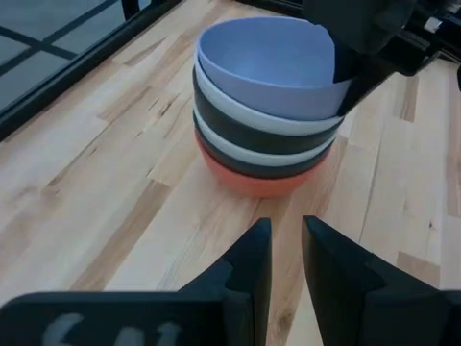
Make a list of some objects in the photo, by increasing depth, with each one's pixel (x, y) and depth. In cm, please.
1. white bowl: [253, 118]; 24.1 cm
2. dark gray bowl: [245, 136]; 25.6 cm
3. white bowl: [240, 154]; 27.3 cm
4. dark gray bowl: [248, 169]; 28.7 cm
5. orange red bowl: [262, 187]; 30.8 cm

